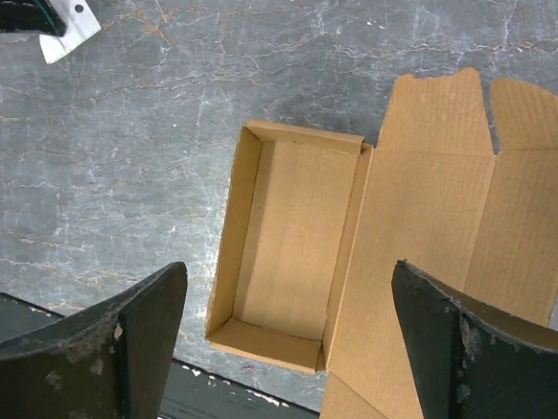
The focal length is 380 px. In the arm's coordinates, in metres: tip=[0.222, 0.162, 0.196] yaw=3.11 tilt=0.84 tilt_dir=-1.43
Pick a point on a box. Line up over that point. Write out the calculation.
Box: pixel (483, 220)
Spot straight below the gripper: (329, 234)
Offset right in the picture ≈ 0.093 m
Offset up in the picture ≈ 0.018 m
Picture right, in the arm's axes = (cos(yaw), sin(yaw)) = (cos(3.11), sin(3.11)) = (-1.000, 0.032)
Picture up, in the arm's axes = (-sin(yaw), cos(yaw)) = (-0.032, -1.000)
Move = offset right × picture right + offset up × picture up = 0.093 × (-1.000, 0.032) + 0.018 × (-0.032, -1.000) = (-0.094, -0.015) m
Target = tip + move = (0.222, 0.162) + (-0.094, -0.015) = (0.128, 0.147) m
Length of the move = √((-0.094)² + (-0.015)²) = 0.095 m
Lined up before the move (within 0.02 m)? 0.095 ≥ 0.02, so no
